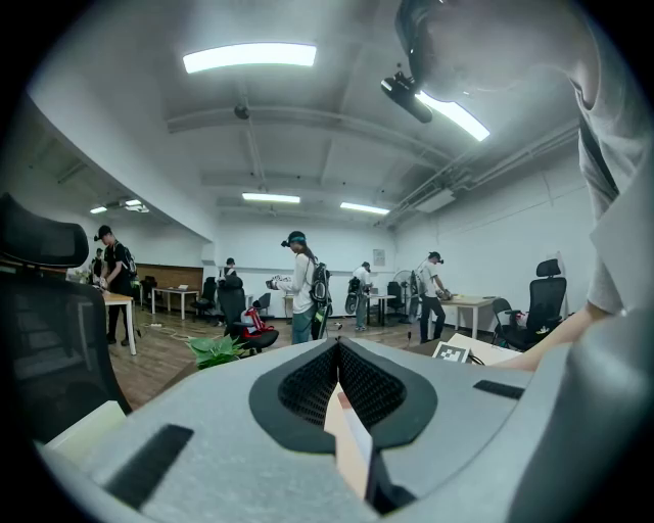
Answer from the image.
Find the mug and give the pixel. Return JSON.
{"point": null}
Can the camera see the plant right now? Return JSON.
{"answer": true}
